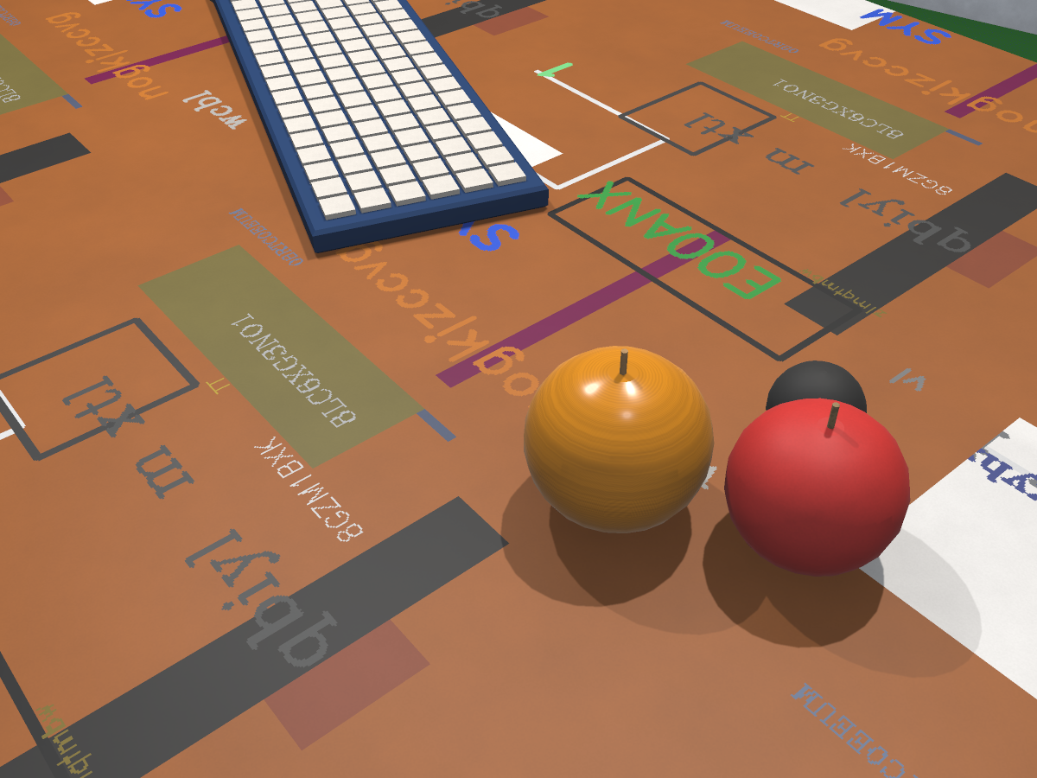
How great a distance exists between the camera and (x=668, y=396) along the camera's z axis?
1.267 feet

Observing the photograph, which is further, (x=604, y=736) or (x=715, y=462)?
(x=715, y=462)

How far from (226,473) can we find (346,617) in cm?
9.3

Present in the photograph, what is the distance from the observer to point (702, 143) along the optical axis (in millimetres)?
651

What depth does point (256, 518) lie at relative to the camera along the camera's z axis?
1.402 feet

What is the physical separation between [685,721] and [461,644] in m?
0.08

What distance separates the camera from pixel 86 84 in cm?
71.4

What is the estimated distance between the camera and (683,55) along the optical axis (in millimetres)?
742

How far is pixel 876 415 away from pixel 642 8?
17.65 inches

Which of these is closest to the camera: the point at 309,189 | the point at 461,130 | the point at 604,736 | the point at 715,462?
the point at 604,736

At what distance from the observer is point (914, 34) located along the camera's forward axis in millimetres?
766

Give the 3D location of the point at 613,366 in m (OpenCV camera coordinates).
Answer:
(0.035, -0.008, 0.393)

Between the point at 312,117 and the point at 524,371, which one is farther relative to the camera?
the point at 312,117

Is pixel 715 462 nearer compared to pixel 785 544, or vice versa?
pixel 785 544

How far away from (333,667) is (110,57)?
0.54 m

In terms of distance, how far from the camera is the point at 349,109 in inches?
25.55

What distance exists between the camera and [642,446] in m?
0.38

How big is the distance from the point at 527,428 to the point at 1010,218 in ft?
1.11

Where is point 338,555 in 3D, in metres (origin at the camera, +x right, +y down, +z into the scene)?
(-0.069, 0.063, 0.413)

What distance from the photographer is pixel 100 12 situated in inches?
31.60

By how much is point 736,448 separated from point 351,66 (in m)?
0.42

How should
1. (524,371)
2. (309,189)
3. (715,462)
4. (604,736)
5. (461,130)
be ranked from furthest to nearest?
(461,130) > (309,189) > (524,371) > (715,462) > (604,736)

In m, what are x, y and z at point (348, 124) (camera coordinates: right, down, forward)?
(-0.099, -0.154, 0.634)
